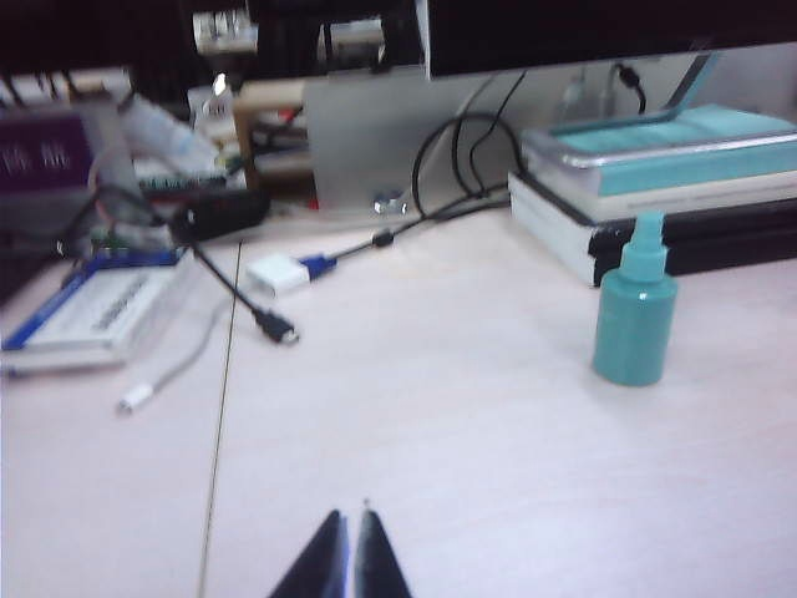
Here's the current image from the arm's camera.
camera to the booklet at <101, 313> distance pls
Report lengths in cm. The distance from the camera to the booklet at <101, 313> is 47.3 centimetres.
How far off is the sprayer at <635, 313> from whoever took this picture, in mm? The distance between the lens and the sprayer at <635, 313> is 361 millimetres.
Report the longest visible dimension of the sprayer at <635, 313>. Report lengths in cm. From one end to the other, the sprayer at <635, 313> is roughly 11.7 centimetres.
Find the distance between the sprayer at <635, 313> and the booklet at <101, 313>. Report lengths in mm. As the crow flies, the sprayer at <635, 313> to the booklet at <101, 313> is 416 millimetres.
